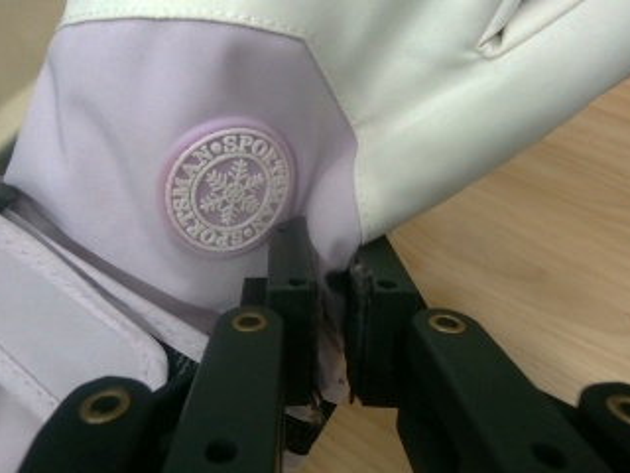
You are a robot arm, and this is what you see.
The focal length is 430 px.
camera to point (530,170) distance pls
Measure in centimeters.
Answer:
25.0 centimeters
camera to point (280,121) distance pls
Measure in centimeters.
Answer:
8.5 centimeters
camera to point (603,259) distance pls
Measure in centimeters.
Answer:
22.1 centimeters
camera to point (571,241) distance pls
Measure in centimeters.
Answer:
22.8 centimeters
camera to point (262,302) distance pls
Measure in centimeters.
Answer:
8.5 centimeters
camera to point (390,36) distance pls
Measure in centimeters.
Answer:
8.2 centimeters
